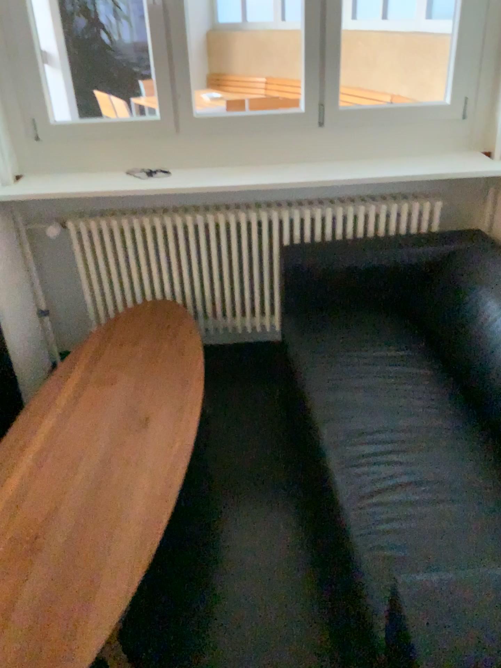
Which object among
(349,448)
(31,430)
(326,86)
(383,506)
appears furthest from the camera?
(326,86)

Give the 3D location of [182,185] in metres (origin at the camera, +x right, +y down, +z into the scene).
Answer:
(-0.28, -0.59, 2.34)

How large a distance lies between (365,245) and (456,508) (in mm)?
1235

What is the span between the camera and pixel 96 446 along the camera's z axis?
1.66 metres

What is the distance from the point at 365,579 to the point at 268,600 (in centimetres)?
48

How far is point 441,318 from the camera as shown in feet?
6.86

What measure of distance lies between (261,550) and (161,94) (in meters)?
1.85

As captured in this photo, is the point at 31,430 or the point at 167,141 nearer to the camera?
the point at 31,430

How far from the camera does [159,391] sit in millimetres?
1887

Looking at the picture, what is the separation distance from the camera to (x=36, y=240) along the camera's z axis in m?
2.51

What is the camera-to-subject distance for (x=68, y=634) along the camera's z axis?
45.4 inches

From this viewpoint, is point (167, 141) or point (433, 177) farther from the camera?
point (167, 141)

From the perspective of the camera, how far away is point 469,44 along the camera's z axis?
2.41 meters

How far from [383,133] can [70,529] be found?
2019mm

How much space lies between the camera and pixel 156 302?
249 centimetres

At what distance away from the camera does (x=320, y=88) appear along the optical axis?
92.3 inches

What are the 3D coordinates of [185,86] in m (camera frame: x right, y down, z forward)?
(-0.27, -1.00, 2.32)

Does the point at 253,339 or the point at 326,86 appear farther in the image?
the point at 253,339

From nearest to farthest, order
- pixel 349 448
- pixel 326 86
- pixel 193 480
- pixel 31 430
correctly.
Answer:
pixel 349 448 → pixel 31 430 → pixel 193 480 → pixel 326 86

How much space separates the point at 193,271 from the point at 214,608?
1454 mm

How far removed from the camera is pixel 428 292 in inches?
88.0

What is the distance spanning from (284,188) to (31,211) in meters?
1.09

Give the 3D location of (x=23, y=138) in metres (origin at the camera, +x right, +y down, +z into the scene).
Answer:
(-0.99, -0.83, 2.45)
